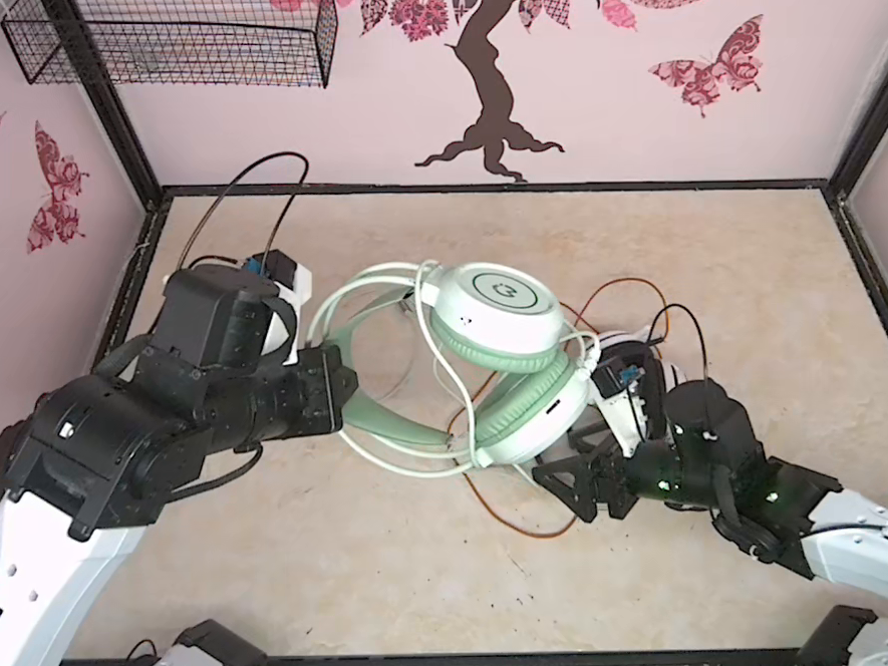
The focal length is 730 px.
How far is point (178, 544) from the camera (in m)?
0.873
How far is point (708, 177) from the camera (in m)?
1.241
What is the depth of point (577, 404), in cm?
55.1
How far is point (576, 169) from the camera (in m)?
1.263
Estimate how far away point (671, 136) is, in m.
1.214
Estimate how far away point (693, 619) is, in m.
0.813
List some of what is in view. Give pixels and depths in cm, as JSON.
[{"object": "black wire basket", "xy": [252, 26], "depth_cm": 80.7}]
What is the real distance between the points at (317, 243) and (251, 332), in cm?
72.1
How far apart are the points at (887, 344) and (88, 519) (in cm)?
103.8
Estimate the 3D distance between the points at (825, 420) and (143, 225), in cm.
110.1
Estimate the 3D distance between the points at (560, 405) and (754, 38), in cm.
78.4
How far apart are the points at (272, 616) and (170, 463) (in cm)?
49.7
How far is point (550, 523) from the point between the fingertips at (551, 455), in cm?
12.9
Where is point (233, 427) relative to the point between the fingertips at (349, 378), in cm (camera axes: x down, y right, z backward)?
0.4, -5.0, 17.1
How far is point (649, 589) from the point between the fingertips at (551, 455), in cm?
20.1
